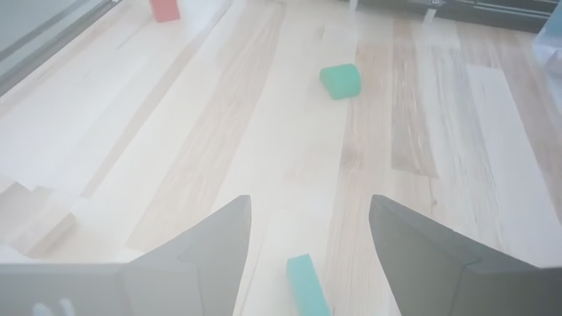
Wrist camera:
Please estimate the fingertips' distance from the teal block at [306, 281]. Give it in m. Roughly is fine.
0.07m.
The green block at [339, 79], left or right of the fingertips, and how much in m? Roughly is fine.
0.04m right.
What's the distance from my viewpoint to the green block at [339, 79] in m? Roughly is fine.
0.28m.
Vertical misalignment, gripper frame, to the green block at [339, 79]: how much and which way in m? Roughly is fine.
0.03m up.
